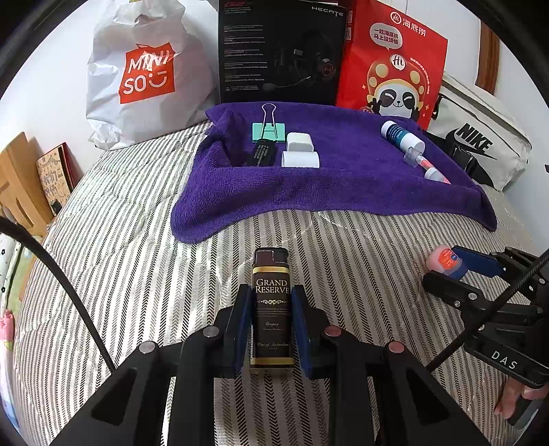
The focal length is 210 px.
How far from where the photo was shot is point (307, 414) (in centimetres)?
8.0

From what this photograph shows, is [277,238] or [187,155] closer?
[277,238]

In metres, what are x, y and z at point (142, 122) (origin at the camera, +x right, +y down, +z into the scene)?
(-0.197, -0.177, 0.242)

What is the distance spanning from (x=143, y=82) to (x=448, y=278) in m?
0.391

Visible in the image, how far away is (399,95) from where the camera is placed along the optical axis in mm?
274

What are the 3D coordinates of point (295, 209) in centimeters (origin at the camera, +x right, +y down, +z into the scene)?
(2.1, -2.4, 17.6)

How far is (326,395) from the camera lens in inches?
3.44

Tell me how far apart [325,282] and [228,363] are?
0.088 meters

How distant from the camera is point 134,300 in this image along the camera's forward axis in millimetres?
119

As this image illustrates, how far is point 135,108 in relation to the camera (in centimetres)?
21.5

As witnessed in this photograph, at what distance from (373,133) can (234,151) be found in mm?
249

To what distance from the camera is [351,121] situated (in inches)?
11.51

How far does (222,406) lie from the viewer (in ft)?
0.272

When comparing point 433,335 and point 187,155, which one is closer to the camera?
point 433,335

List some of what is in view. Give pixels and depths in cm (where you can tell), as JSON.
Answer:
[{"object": "red panda bag", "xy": [394, 69]}, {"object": "black headset box", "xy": [281, 51]}, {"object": "white shopping bag", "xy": [144, 69]}, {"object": "teal binder clip", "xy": [269, 132], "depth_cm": 24.3}, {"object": "white bottle", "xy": [401, 136], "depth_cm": 25.2}, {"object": "white roll", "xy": [300, 159], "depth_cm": 17.3}]

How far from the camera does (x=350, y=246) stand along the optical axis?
154 millimetres

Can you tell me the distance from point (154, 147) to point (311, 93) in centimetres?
27.6

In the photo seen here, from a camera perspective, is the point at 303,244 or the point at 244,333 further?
the point at 303,244
